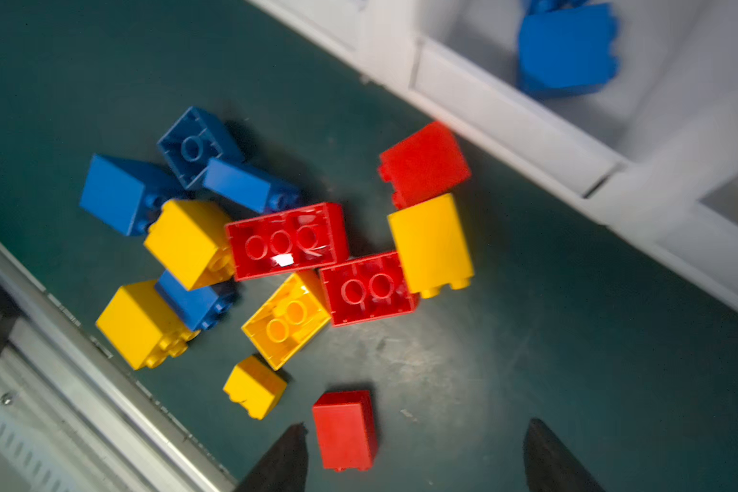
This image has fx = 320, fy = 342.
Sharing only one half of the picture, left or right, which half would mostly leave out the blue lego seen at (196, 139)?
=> Right
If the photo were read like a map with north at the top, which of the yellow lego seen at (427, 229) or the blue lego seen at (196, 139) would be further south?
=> The yellow lego
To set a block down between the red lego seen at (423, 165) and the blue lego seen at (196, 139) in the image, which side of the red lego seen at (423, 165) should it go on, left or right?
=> Left
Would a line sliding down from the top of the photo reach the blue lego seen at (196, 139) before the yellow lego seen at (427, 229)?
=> Yes
